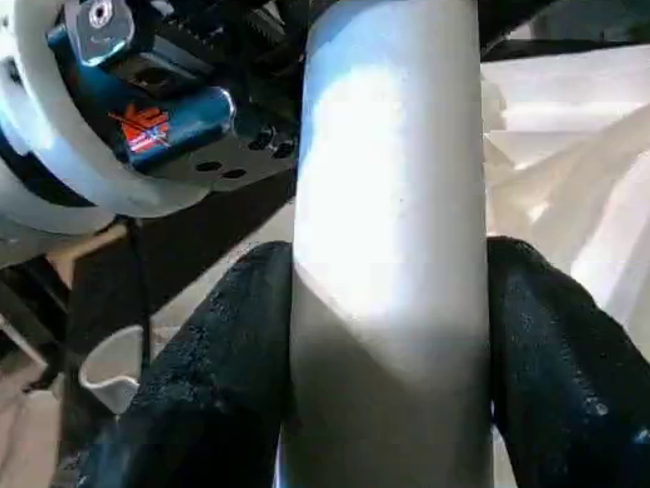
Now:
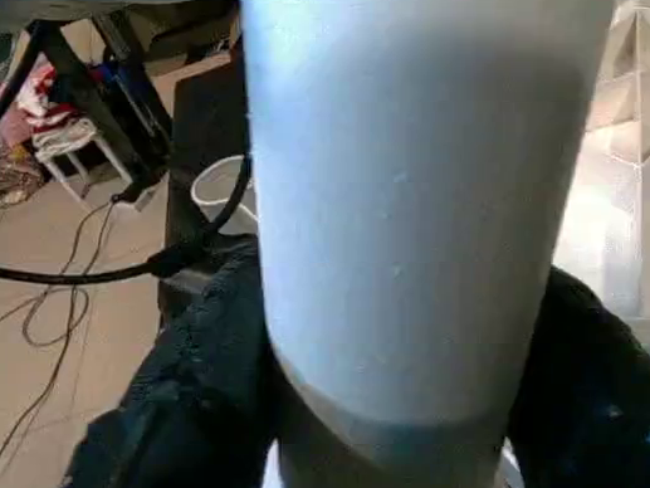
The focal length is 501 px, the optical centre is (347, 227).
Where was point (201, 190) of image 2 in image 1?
[93, 372]
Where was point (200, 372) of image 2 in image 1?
on the gripper
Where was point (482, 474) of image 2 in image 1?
on the gripper
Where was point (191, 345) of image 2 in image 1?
on the gripper
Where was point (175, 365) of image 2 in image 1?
on the gripper
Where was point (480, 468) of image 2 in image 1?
on the gripper
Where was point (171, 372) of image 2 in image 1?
on the gripper
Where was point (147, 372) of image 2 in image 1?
on the gripper
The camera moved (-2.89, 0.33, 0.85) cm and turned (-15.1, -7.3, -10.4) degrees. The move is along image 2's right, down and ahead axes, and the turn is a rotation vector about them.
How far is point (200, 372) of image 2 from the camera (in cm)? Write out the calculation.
In image 1: it moves with the camera, so can't triangulate
Depth by eye ≈ 6.1 cm
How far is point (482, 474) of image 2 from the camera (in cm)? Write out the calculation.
In image 1: it moves with the camera, so can't triangulate
Depth by eye ≈ 7.6 cm
